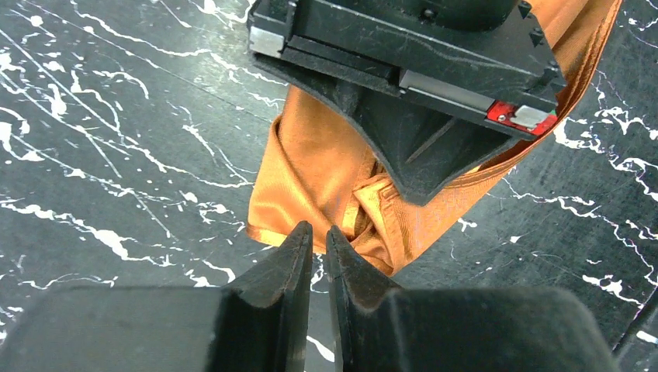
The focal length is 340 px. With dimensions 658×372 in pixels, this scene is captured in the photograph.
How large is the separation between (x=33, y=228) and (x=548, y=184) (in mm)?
357

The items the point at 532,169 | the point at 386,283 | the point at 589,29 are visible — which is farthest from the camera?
the point at 532,169

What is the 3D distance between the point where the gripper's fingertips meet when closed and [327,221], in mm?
53

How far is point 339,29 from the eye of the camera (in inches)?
3.47

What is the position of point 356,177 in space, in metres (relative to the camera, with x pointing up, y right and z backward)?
(0.007, 0.021, -0.206)

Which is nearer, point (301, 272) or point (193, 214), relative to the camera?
point (301, 272)

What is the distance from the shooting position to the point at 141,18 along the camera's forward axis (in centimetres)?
21.5

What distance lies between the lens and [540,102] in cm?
9.5

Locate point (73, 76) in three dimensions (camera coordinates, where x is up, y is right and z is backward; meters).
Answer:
(0.076, -0.168, -0.223)

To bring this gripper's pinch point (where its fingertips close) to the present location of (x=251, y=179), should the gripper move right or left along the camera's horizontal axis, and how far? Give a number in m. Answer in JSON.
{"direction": "left", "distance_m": 0.046}

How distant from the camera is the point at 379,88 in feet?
0.363

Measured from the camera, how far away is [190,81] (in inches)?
8.62

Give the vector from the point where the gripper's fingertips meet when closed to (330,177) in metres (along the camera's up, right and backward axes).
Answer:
(0.025, 0.007, -0.058)

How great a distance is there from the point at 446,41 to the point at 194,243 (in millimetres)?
206

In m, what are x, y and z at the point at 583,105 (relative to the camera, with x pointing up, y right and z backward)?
(0.052, 0.162, -0.205)

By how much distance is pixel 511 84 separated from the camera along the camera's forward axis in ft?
0.301

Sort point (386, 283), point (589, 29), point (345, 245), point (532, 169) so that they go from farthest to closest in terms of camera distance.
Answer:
point (532, 169)
point (589, 29)
point (345, 245)
point (386, 283)

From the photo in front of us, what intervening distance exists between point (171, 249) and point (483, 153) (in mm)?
208

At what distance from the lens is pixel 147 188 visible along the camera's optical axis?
9.09 inches

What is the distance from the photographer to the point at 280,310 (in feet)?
0.196

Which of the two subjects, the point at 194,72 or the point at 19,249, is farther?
the point at 19,249

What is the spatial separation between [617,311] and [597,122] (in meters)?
0.128

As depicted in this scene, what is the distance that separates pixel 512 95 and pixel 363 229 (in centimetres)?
13.0

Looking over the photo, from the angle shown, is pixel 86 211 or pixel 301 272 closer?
pixel 301 272

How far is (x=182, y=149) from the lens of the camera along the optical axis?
0.225 meters

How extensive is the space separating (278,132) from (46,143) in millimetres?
166

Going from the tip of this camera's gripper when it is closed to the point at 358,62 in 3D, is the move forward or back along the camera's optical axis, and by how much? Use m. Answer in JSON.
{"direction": "back", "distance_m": 0.044}
